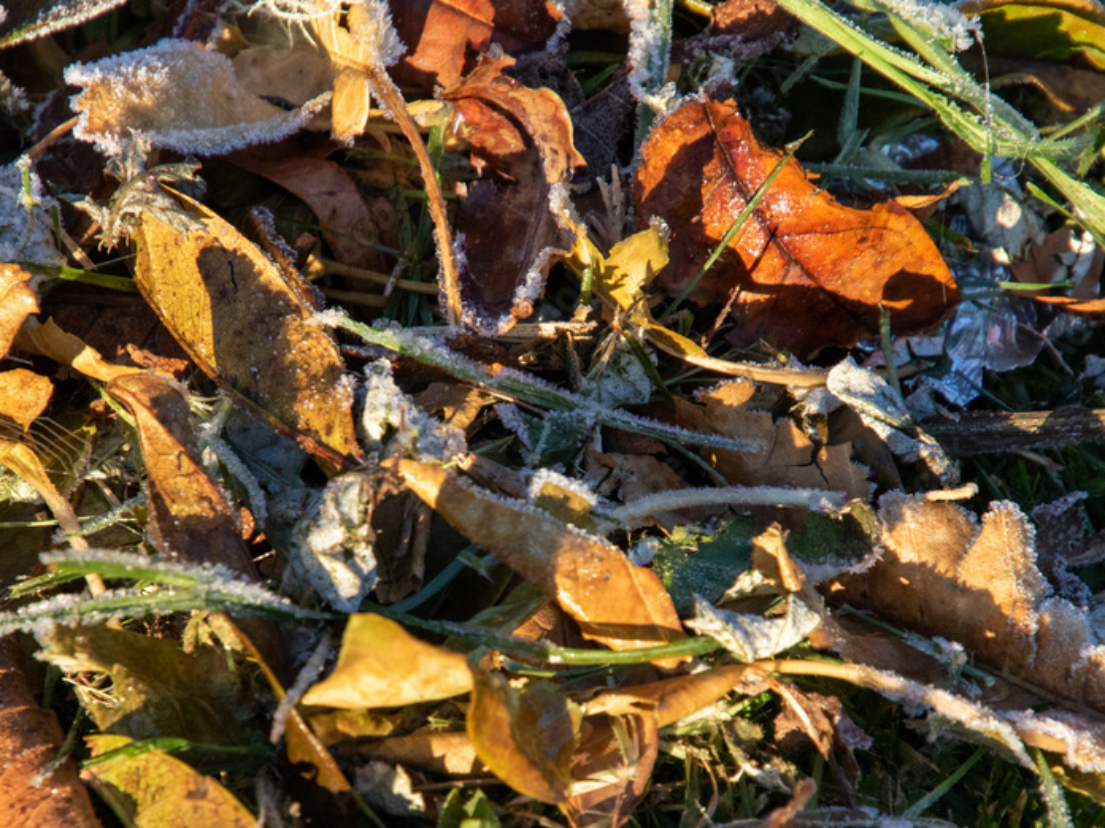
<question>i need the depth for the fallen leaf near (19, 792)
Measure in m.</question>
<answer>about 0.239 m</answer>
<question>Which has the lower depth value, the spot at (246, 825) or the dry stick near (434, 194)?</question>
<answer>the spot at (246, 825)</answer>
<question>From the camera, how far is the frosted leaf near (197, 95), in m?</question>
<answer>about 0.287 m</answer>
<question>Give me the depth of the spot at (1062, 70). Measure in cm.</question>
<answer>about 34.0 cm</answer>
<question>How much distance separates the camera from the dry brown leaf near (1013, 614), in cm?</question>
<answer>about 26.5 cm</answer>
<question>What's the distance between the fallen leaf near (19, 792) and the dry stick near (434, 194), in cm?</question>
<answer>about 14.1 cm</answer>
